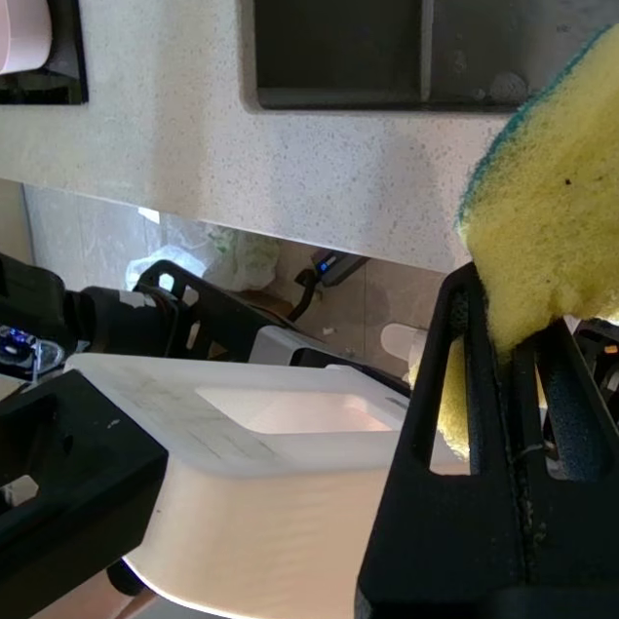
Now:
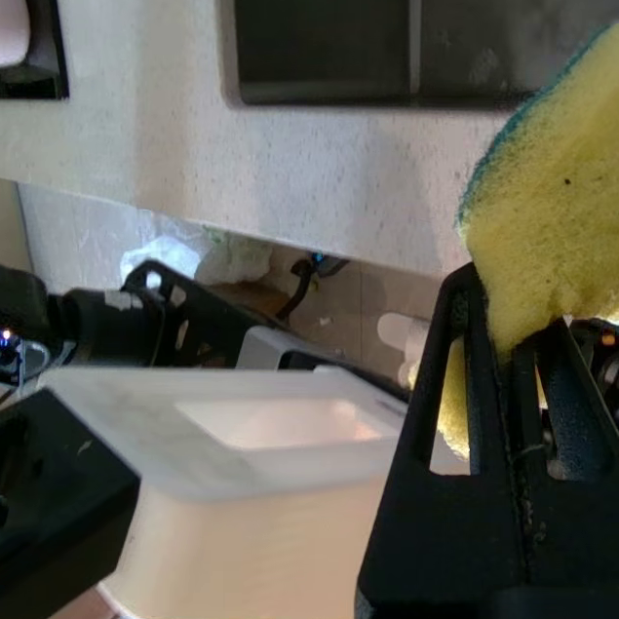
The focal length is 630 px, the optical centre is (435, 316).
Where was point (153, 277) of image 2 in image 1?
[165, 277]
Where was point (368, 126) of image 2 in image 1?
[384, 128]
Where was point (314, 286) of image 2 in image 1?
[318, 295]
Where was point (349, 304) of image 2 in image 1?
[352, 315]
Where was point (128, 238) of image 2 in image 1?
[134, 247]
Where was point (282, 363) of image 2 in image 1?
[293, 359]
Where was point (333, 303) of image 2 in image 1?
[337, 314]
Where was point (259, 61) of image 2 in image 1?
[277, 68]
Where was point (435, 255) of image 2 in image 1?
[447, 254]
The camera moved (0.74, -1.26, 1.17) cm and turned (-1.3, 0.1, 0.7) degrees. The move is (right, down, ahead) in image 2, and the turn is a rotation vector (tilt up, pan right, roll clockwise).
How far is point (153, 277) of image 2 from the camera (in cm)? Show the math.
Same point in image 1: (165, 277)
Lens distortion: small
With the camera's turn undone = (165, 277) rotated by (1.3, -0.1, -0.7) degrees = (163, 266)
Disparity in y = 266 - 277 = -11 px
Pixels from centre = 266 - 316 = -50 px
Depth = (focal length · move down - pixels from centre · move ahead) / disparity = (630 · (-1.26) - (-50) · 1.17) / (-11) = (-793.8 - (-58.5)) / (-11) = -735.3 / (-11) = 66.8 cm
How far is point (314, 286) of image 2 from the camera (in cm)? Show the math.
Same point in image 1: (318, 295)
Lens distortion: small
With the camera's turn undone = (318, 295) rotated by (1.3, -0.1, -0.7) degrees = (316, 282)
Disparity in y = 282 - 286 = -4 px, too small to triangulate
Depth ≈ 197.8 cm
